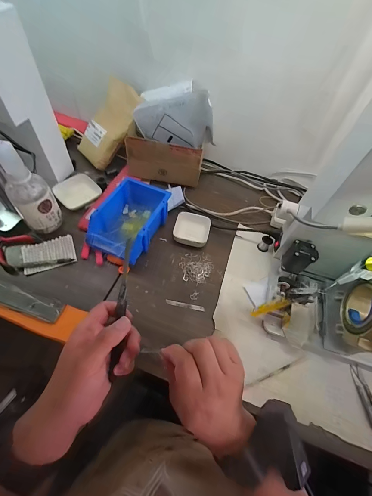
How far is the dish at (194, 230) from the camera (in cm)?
58.5
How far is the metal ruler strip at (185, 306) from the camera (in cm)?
50.2
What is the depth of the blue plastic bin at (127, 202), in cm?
55.8
